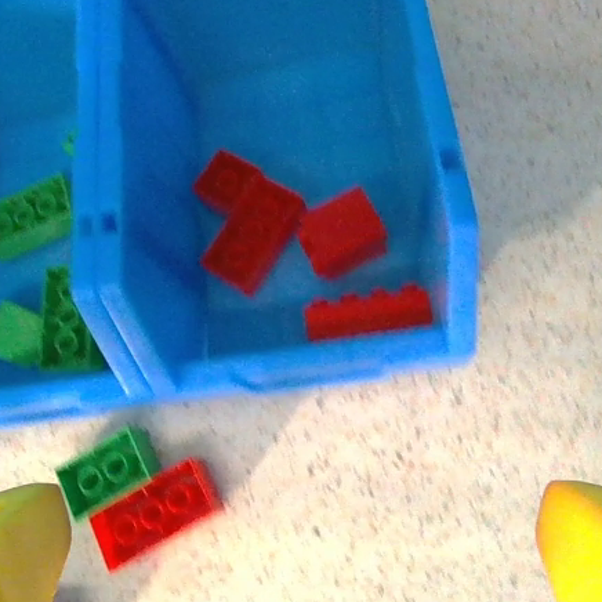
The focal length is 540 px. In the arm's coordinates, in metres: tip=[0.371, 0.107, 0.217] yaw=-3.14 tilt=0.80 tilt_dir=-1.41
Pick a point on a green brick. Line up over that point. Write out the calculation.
Green brick: at (120, 463)
Going straight down, the gripper lands at: (361, 498)
Gap right in the image ~ -0.129 m
Gap up in the image ~ 0.019 m
Image right, in the arm's axes = (cos(yaw), sin(yaw)) = (cos(-3.14), sin(-3.14)) = (-1.000, -0.002)
Image up, in the arm's axes = (-sin(yaw), cos(yaw)) = (0.002, -1.000)
Move = gap right * image right + gap up * image up = -0.129 * (-1.000, -0.002) + 0.019 * (0.002, -1.000) = (0.129, -0.019) m
New position = tip + move = (0.371, 0.107) + (0.129, -0.019) = (0.500, 0.088) m
Length of the move = sqrt(0.129**2 + (-0.019)**2) = 0.130 m
Already lined up (within 0.02 m)? 0.130 >= 0.02, so no
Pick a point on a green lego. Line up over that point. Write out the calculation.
Green lego: at (13, 332)
Going straight down, the gripper lands at: (361, 498)
Gap right in the image ~ -0.196 m
Gap up in the image ~ 0.092 m
Image right, in the arm's axes = (cos(yaw), sin(yaw)) = (cos(-3.14), sin(-3.14)) = (-1.000, -0.002)
Image up, in the arm's axes = (-sin(yaw), cos(yaw)) = (0.002, -1.000)
Move = gap right * image right + gap up * image up = -0.196 * (-1.000, -0.002) + 0.092 * (0.002, -1.000) = (0.196, -0.092) m
New position = tip + move = (0.371, 0.107) + (0.196, -0.092) = (0.567, 0.015) m
Length of the move = sqrt(0.196**2 + (-0.092)**2) = 0.217 m
Already lined up (within 0.02 m)? 0.217 >= 0.02, so no
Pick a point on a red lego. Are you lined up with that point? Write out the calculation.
Red lego: at (178, 497)
Going straight down, the gripper lands at: (361, 498)
Gap right in the image ~ -0.094 m
Gap up in the image ~ 0.001 m
Image right, in the arm's axes = (cos(yaw), sin(yaw)) = (cos(-3.14), sin(-3.14)) = (-1.000, -0.002)
Image up, in the arm's axes = (-sin(yaw), cos(yaw)) = (0.002, -1.000)
Move = gap right * image right + gap up * image up = -0.094 * (-1.000, -0.002) + 0.001 * (0.002, -1.000) = (0.094, -0.001) m
New position = tip + move = (0.371, 0.107) + (0.094, -0.001) = (0.465, 0.106) m
Length of the move = sqrt(0.094**2 + (-0.001)**2) = 0.094 m
Lined up (within 0.02 m)? 0.094 >= 0.02, so no
